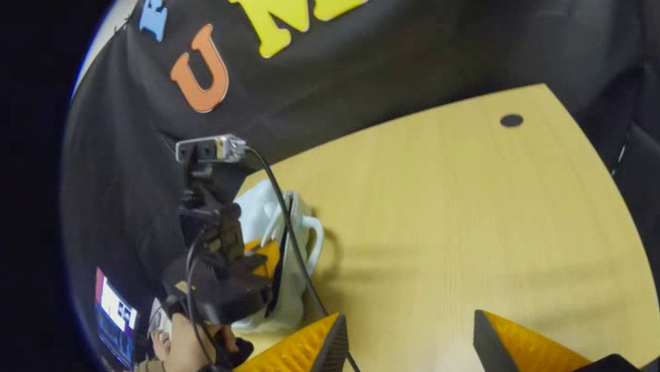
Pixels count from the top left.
From the camera, how far is point column 579, row 338? Report lengths in inches.
=> 7.7 inches
what's the real distance point column 513, row 304 to point column 579, row 338
Report lengths in inches.
=> 4.2 inches
delta depth point column 368, row 128 vs point column 558, row 26? Report lengths in inches.
=> 16.8 inches
